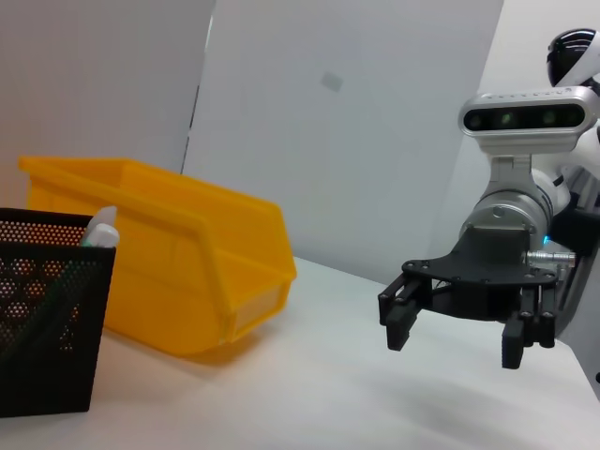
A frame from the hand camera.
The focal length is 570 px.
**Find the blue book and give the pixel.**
Can't see any blue book.

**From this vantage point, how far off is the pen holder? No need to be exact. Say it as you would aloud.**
Thirty-four centimetres.

